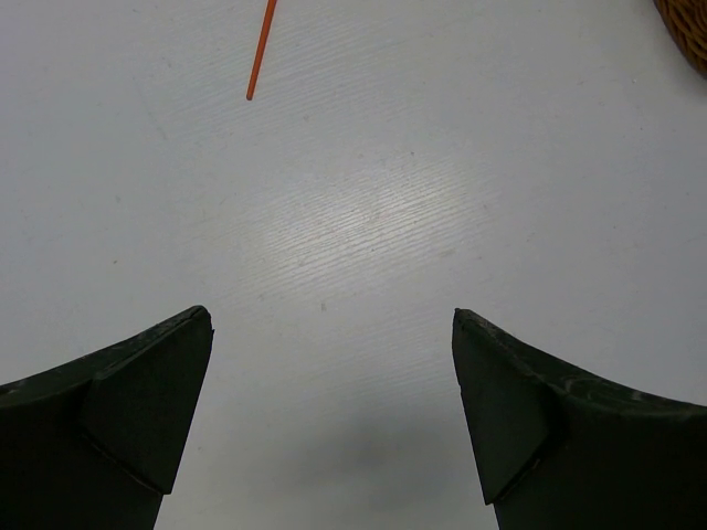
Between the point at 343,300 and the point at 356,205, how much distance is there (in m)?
0.07

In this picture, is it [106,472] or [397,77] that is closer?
[106,472]

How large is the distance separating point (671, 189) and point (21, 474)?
40.3 cm

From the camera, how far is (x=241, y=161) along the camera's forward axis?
349 millimetres

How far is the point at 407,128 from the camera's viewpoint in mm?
343

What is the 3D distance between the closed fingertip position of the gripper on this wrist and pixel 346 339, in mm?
185

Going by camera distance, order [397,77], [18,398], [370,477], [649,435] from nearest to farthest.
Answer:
[649,435] → [18,398] → [370,477] → [397,77]

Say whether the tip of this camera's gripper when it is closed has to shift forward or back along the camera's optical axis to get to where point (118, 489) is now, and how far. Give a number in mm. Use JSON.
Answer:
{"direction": "back", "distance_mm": 59}

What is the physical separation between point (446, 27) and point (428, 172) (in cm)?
12.3

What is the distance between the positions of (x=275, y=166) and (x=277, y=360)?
153 millimetres

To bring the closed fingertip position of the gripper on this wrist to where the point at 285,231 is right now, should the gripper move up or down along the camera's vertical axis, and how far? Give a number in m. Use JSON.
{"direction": "up", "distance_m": 0.046}

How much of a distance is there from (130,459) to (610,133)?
1.231ft

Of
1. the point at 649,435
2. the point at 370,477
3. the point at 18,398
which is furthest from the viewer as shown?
the point at 370,477

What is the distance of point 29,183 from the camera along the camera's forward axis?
361mm

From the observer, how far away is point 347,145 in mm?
345

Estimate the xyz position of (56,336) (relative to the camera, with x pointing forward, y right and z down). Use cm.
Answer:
(34.7, -23.3, 5.4)

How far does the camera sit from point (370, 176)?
13.42 inches

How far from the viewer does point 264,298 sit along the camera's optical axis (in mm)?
338

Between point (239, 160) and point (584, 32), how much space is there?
294 millimetres

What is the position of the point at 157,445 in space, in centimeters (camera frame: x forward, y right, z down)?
(10.9, -4.7, 4.5)

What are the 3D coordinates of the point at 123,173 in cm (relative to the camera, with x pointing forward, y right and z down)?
(35.6, -18.3, -7.9)

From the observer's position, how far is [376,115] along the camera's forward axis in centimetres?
34.5

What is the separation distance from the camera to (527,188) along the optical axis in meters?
0.33

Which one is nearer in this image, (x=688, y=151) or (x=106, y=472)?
(x=106, y=472)

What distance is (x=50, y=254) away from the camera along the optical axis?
35.4 centimetres

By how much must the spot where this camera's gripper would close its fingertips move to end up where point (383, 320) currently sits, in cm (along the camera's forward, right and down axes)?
(18.0, 3.5, 2.2)

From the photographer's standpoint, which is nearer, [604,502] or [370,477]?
[604,502]
